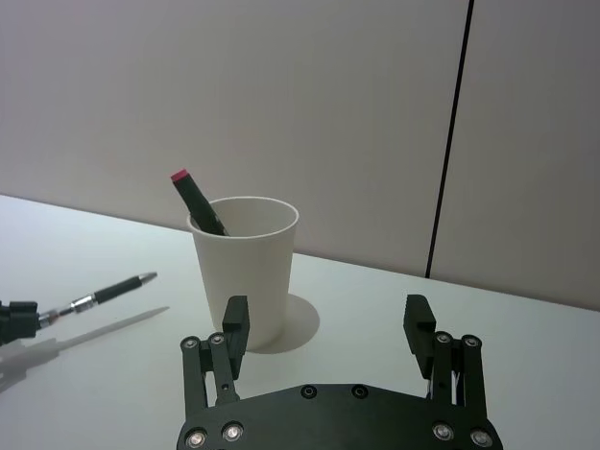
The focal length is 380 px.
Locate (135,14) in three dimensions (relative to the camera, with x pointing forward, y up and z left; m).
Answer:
(0.452, 0.253, 0.197)

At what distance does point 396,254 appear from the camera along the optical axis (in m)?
0.449

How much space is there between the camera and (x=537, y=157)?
35.3 centimetres

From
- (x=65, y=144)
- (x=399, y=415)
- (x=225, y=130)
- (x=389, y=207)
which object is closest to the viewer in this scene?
(x=399, y=415)

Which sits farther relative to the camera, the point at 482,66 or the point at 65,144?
the point at 65,144

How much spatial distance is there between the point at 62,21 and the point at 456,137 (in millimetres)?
515

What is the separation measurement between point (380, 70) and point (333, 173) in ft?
0.396

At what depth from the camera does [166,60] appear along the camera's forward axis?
461 millimetres

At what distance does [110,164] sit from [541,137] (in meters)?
0.552

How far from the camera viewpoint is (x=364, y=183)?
0.429 m

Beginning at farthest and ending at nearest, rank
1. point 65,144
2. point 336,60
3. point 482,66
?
point 65,144 → point 336,60 → point 482,66

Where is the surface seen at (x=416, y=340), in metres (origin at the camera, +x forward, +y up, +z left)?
(0.156, -0.048, -0.048)

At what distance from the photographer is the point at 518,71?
332 millimetres

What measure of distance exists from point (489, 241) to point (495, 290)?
0.061m

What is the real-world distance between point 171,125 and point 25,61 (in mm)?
256

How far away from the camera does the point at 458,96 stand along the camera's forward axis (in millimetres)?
359

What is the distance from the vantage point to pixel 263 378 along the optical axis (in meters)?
0.296

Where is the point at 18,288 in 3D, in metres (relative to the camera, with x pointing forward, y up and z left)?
(0.405, -0.068, 0.303)

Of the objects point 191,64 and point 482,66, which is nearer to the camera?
point 482,66

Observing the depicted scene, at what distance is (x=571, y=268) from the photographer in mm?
379

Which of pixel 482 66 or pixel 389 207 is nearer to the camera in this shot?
pixel 482 66

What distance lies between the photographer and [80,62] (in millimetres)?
511

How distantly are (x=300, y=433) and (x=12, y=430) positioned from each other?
0.254 metres
